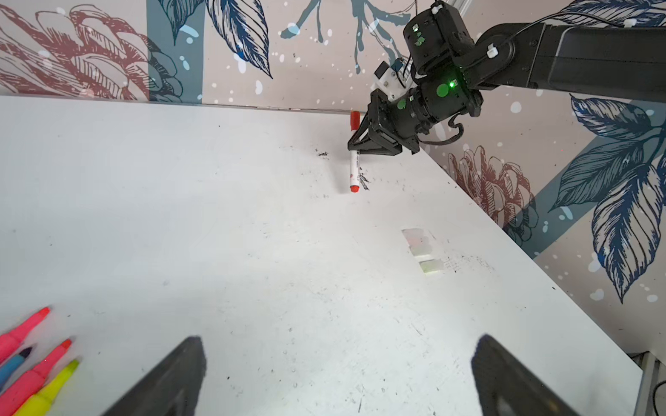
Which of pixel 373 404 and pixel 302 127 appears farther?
pixel 302 127

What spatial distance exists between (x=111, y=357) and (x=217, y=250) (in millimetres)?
127

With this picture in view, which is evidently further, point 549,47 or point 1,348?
point 549,47

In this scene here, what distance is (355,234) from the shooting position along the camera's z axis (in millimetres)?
451

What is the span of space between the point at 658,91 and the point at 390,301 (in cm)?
32.7

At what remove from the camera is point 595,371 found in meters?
0.454

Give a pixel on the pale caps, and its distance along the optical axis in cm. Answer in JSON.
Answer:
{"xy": [421, 246], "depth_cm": 49.1}

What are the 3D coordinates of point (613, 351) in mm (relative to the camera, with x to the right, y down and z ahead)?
(477, 225, 501)

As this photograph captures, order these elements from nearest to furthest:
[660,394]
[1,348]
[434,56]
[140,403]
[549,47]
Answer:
[140,403] → [1,348] → [549,47] → [434,56] → [660,394]

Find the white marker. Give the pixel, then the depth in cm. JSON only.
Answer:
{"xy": [354, 166], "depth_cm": 51.5}

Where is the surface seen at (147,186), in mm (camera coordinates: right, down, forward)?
(-233, -26, 365)

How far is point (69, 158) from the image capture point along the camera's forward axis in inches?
13.70

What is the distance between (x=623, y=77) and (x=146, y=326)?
1.548 feet

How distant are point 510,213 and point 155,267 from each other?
2.345ft

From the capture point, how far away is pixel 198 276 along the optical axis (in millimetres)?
317

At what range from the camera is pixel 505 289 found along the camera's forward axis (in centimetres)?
49.9

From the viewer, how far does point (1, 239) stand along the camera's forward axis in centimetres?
27.1

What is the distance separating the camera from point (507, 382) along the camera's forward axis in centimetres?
7.7

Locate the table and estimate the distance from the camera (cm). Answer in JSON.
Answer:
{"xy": [150, 200], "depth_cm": 35.4}

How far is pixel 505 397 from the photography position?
3.15 inches
